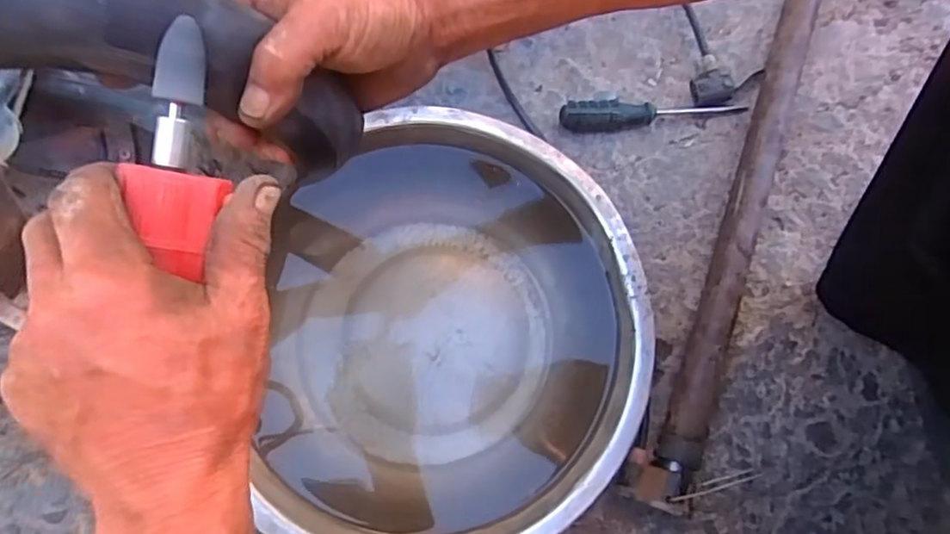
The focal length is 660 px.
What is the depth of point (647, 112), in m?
0.651
